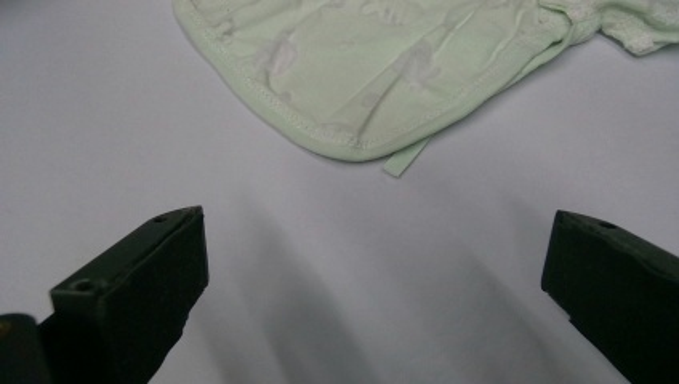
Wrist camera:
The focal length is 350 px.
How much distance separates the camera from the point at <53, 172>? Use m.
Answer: 0.152 m
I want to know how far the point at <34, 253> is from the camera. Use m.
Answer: 0.134 m
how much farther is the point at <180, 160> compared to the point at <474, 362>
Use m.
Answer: 0.046 m
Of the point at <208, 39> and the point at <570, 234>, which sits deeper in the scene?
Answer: the point at <208, 39>
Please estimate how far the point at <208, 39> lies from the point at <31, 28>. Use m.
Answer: 0.122 m
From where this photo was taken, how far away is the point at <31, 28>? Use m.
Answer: 0.207 m
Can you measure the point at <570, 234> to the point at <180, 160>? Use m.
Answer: 0.140 m
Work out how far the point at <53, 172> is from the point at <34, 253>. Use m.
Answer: 0.038 m
